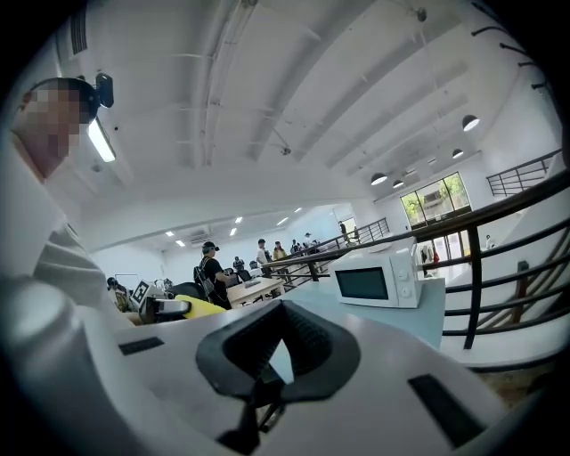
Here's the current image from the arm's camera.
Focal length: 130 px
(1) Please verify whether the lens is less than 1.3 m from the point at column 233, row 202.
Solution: No
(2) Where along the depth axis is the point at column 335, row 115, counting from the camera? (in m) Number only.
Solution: 2.48
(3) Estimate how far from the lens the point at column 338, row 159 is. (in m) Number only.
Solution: 4.21
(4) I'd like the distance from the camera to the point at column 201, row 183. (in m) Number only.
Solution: 2.52
